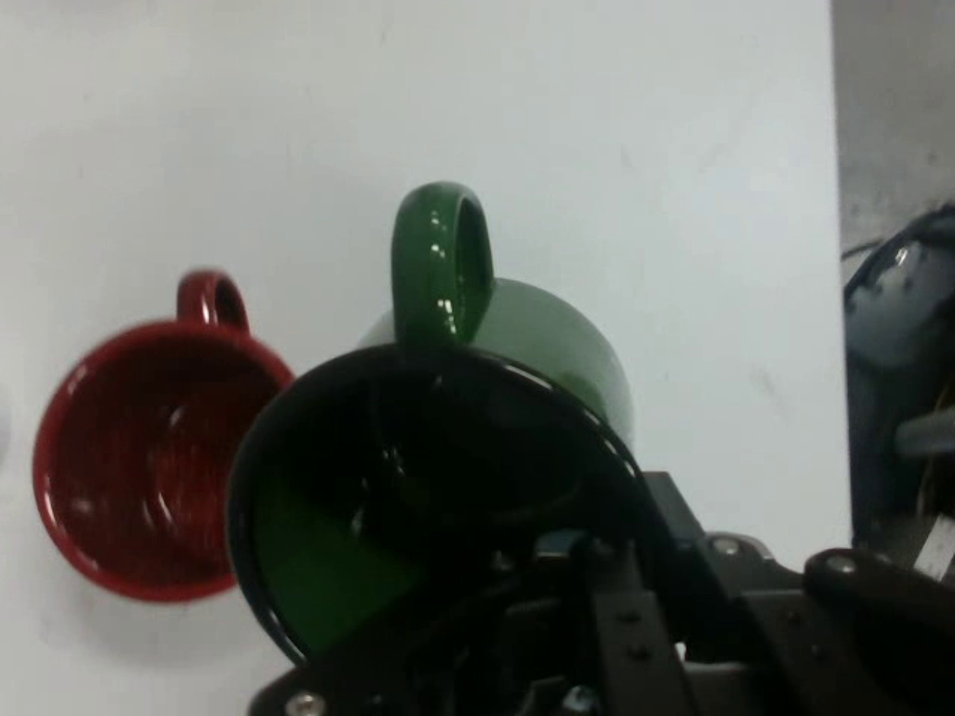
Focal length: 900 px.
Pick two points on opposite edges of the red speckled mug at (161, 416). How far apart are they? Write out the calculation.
Physical size ≈ 12.2 cm
Edges: (112, 590), (203, 270)
Size in pixels = √((203 - 112)² + (590 - 270)²) = 333 px
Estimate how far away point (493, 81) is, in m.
0.44
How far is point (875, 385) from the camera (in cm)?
71.7
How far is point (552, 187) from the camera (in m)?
0.43
